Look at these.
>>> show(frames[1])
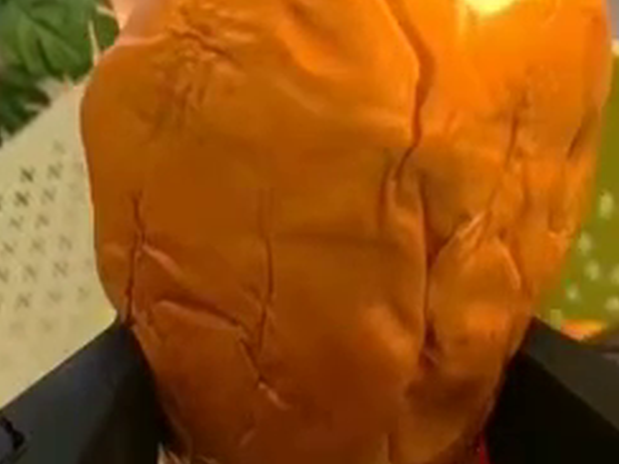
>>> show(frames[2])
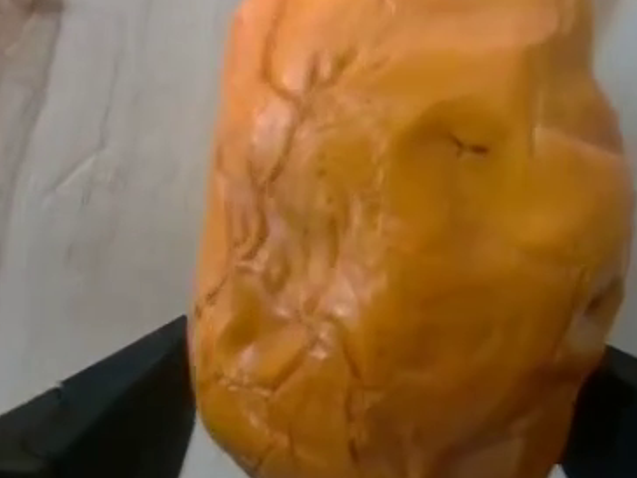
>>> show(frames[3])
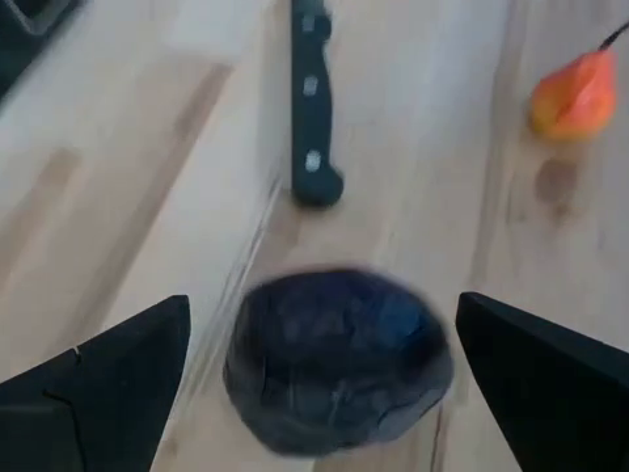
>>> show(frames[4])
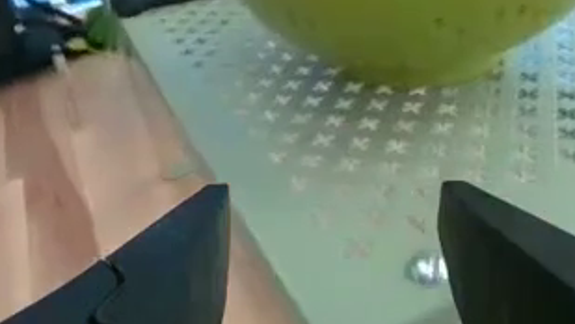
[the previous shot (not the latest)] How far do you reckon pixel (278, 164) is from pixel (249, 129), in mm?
23 millimetres
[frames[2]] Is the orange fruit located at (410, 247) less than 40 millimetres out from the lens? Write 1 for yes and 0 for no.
0
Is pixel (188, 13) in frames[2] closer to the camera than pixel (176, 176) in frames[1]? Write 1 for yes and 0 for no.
0
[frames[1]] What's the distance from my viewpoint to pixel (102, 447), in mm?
73 millimetres
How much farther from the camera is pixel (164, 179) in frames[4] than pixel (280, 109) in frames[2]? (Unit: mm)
385 millimetres
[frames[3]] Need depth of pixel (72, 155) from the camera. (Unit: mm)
181 millimetres
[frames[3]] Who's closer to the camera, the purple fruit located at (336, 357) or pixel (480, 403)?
the purple fruit located at (336, 357)
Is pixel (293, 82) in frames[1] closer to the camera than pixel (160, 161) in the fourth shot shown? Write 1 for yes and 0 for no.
1
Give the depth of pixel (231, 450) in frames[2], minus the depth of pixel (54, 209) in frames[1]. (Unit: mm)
-217 millimetres
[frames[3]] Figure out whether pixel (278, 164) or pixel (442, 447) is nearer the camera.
pixel (442, 447)
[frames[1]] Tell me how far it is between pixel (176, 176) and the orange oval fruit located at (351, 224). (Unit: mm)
18 millimetres
